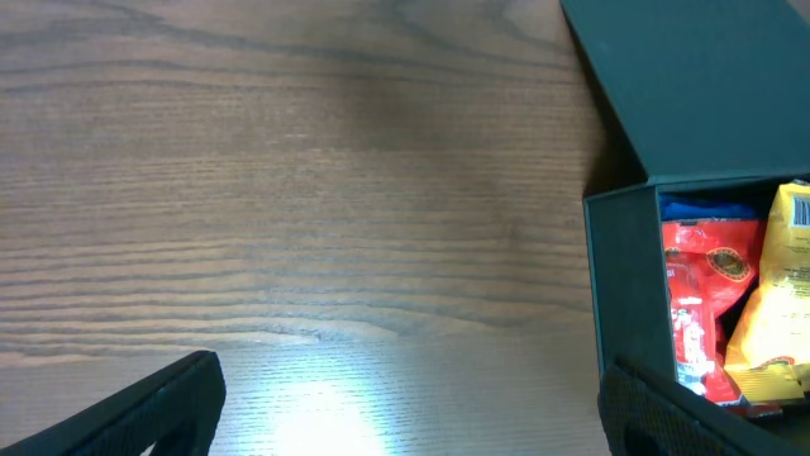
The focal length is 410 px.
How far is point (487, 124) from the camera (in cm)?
32.8
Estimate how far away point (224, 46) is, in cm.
31.0
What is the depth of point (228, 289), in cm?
30.1
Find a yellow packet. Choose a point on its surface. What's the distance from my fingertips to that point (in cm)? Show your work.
Where the fingertips would meet: at (404, 374), depth ≈ 9.5 cm
Yellow packet: at (768, 343), depth ≈ 28.6 cm
Ahead = object depth - fingertip depth = 28.6 - 9.5 = 19.1 cm
Right of the fingertips ≈ 25.4 cm
Down from the fingertips ≈ 4.7 cm
Distance = √(ahead² + right² + down²) = √(19.1² + 25.4² + 4.7²) = 32.1 cm
